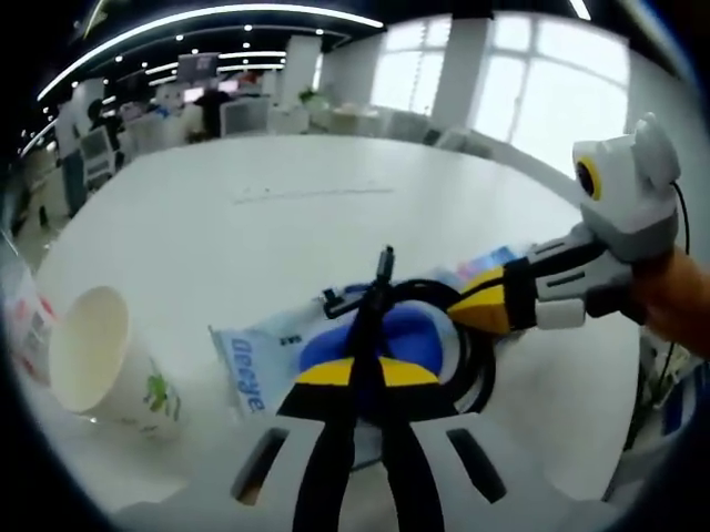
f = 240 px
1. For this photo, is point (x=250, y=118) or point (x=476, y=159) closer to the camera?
Point (x=476, y=159)
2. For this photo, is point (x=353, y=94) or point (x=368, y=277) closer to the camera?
Point (x=368, y=277)
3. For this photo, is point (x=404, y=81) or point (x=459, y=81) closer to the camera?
Point (x=459, y=81)
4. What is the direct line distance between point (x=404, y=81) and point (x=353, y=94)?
Approx. 1.6 meters
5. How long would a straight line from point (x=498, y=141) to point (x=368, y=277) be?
Approx. 2.6 meters
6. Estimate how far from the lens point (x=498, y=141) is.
Approx. 2.0 meters
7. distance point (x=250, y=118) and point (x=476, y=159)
Approx. 1.8 meters
